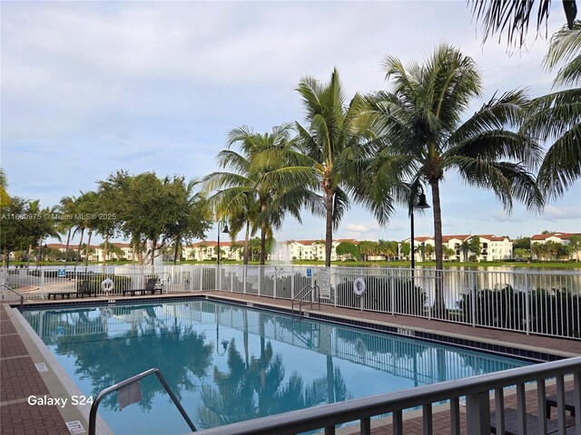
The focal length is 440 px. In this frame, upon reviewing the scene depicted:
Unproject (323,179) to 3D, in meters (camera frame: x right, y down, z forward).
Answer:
(1.35, -1.53, 18.00)

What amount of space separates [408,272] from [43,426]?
32.8ft

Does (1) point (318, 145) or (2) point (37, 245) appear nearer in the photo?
(1) point (318, 145)

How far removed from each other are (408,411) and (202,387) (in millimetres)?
4225

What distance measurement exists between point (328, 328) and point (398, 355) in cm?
340

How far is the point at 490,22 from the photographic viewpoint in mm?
2674

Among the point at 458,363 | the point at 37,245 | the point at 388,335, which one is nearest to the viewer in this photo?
the point at 458,363

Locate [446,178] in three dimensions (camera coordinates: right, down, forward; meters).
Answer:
(4.74, -1.20, 13.50)

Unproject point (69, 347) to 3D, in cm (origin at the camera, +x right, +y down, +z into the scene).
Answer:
(-553, 326, 1109)

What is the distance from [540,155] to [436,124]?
2.92 metres

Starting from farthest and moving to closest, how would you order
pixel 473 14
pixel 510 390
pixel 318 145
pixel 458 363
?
pixel 318 145 → pixel 458 363 → pixel 510 390 → pixel 473 14

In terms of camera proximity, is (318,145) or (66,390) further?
(318,145)

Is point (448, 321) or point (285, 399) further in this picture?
point (448, 321)

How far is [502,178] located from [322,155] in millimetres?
7959

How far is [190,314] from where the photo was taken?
1636 cm

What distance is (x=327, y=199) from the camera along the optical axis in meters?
17.8

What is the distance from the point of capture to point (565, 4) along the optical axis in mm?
2420

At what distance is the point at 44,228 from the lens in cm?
3500

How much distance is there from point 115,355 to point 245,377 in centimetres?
368

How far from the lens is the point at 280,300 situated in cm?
1783

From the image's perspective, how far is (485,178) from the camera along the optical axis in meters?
12.3

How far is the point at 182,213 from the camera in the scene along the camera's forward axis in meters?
26.6

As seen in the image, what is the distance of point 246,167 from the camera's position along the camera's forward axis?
76.5 ft
